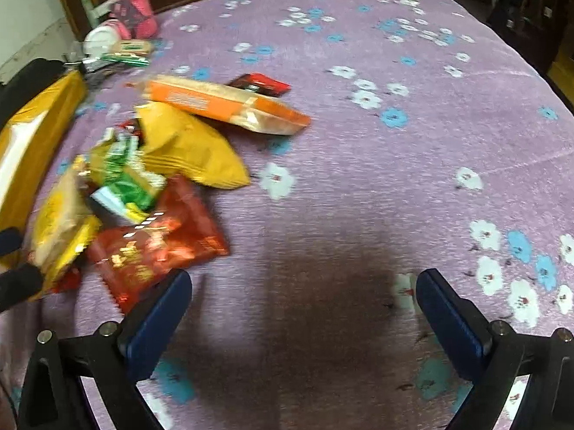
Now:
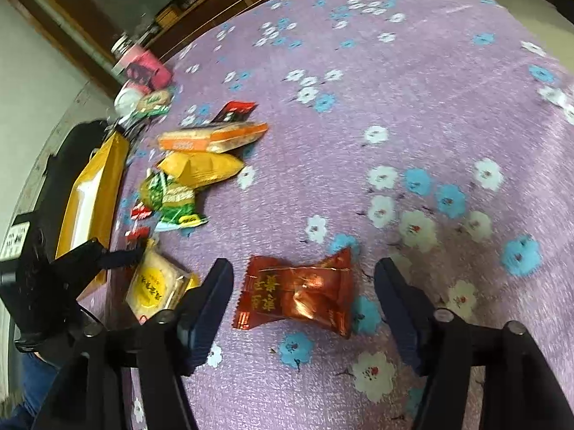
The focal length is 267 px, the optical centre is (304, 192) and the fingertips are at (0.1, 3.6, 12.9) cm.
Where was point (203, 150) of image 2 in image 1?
[224, 118]
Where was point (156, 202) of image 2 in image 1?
[112, 179]
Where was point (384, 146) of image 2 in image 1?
[481, 196]
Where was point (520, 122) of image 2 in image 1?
out of view
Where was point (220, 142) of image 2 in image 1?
[262, 115]
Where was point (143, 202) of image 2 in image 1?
[92, 173]
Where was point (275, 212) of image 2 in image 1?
[337, 252]
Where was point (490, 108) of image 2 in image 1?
[565, 184]
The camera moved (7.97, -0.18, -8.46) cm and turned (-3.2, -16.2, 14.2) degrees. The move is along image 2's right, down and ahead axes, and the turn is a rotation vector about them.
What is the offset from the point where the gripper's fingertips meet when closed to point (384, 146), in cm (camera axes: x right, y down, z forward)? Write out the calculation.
In image 1: (481, 196)
Lens distortion: too large to triangulate
Depth ≈ 18.5 cm
Right of the camera ≈ 5.8 cm
Down from the camera ≈ -3.3 cm
From the fingertips = (right, down, depth) − fingertips = (5.8, -3.3, 18.5) − (0.1, 3.6, 12.9) = (5.7, -6.9, 5.6) cm
If I closed now, would that point be between the fingertips? no
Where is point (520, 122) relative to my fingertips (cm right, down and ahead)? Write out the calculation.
In image 1: out of view, so can't triangulate
Depth ≈ 13.3 cm
Right of the camera ≈ 14.8 cm
Down from the camera ≈ -4.8 cm
From the fingertips = (right, down, depth) − fingertips = (14.8, -4.8, 13.3) − (0.1, 3.6, 12.9) = (14.7, -8.4, 0.4) cm
If I closed now, would that point be between the fingertips? no
